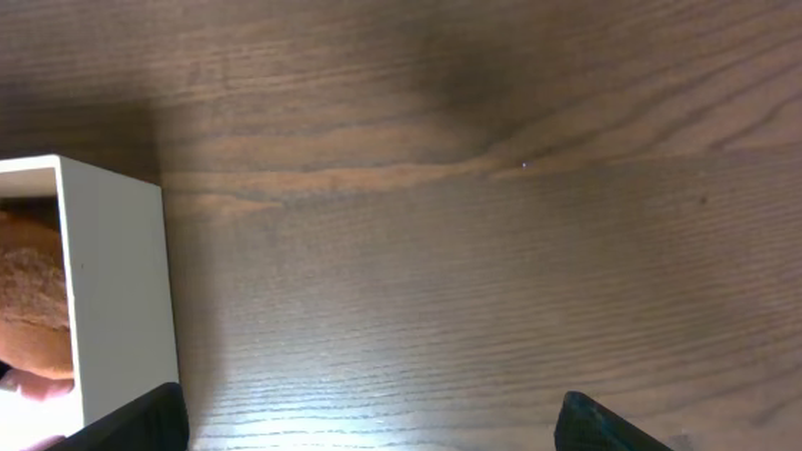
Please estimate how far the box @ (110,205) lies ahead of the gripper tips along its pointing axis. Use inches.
6.5 inches

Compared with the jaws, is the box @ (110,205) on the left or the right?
Left

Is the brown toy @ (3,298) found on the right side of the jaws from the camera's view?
No

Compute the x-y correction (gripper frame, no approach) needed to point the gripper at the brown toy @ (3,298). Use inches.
7.0 inches left, 1.6 inches down

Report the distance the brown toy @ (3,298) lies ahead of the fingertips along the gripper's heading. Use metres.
0.121 metres

